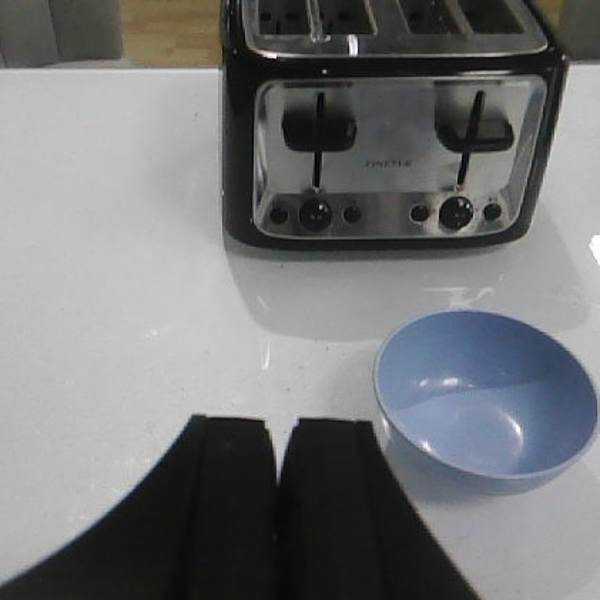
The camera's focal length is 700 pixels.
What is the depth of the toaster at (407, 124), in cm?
52.4
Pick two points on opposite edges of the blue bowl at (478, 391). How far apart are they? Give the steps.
Actual size ~ 13.1 cm
Opposite edges: (391, 333), (578, 455)
Size in pixels = sqrt((578 - 391)**2 + (455 - 333)**2) = 223 px
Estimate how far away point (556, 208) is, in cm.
65.5
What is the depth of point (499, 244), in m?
0.615
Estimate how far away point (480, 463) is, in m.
0.448
